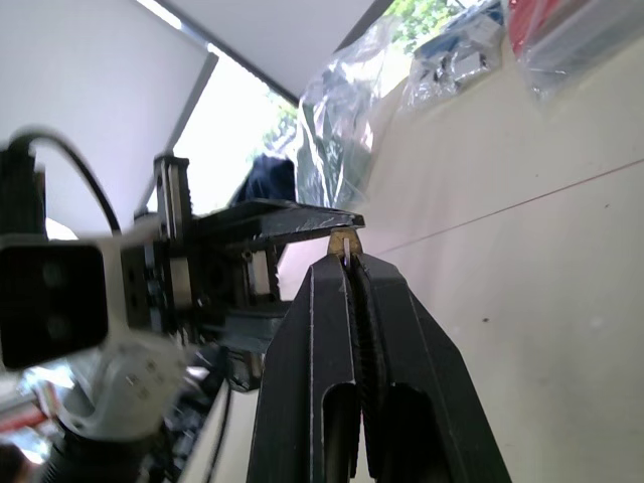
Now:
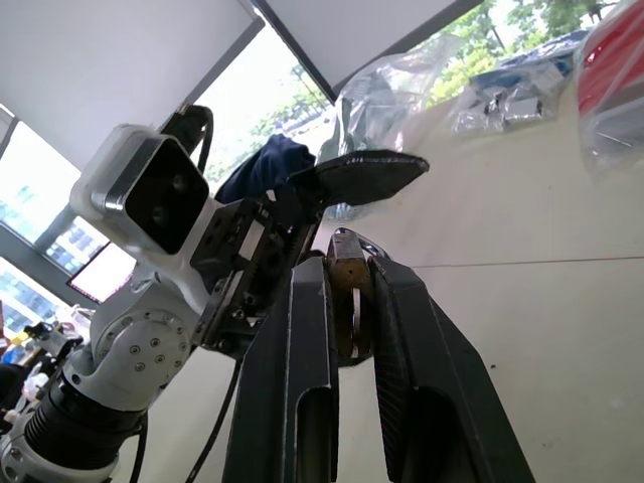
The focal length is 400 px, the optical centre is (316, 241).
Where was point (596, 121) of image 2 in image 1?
[527, 58]
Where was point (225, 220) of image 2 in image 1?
moved
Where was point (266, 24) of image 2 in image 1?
[220, 57]
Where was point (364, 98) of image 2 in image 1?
[323, 98]
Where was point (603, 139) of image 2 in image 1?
[540, 74]
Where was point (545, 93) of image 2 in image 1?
[485, 45]
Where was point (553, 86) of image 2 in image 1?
[491, 36]
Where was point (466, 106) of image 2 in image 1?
[417, 78]
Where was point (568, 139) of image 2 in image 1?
[512, 83]
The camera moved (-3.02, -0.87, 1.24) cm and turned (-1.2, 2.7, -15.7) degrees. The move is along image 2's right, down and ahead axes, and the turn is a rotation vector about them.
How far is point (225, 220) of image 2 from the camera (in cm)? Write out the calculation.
Same point in image 1: it moved, so can't triangulate
Depth by eye ≈ 17.9 cm
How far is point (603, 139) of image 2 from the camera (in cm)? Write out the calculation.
Same point in image 1: (540, 74)
Lens distortion: small
With the camera's turn undone = (540, 74) rotated by (1.2, -2.7, 15.7) degrees = (554, 132)
Disparity in x = 554 - 603 = -49 px
Pixels from centre = 554 - 316 = 238 px
Depth = (focal length × move right - pixels from centre × move ahead) / disparity = (400 × (-3.02) - 238 × 1.24) / (-49) = (-1208 - 295.12) / (-49) = -1503.12 / (-49) = 30.7 cm
